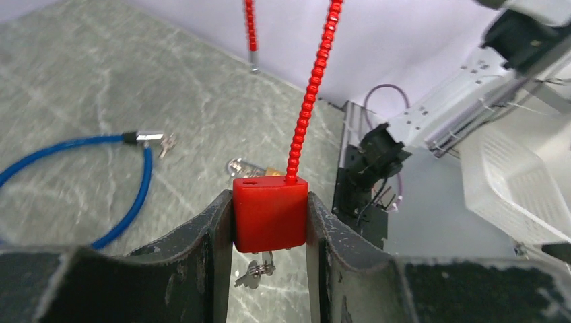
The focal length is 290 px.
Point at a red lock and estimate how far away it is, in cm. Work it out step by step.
Position in the image: (268, 200)
Edges: (269, 176), (273, 250)
Apparent size = sqrt((273 - 269)^2 + (250 - 176)^2) = 74 px
Real size: about 3.3 cm
Distance = focal length * real size / apparent size = 290 * 3.3 / 74 = 12.9 cm
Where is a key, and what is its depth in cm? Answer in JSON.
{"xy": [169, 141], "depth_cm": 52.0}
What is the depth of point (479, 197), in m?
0.704
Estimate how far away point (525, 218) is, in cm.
66.4
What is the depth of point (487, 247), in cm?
68.7
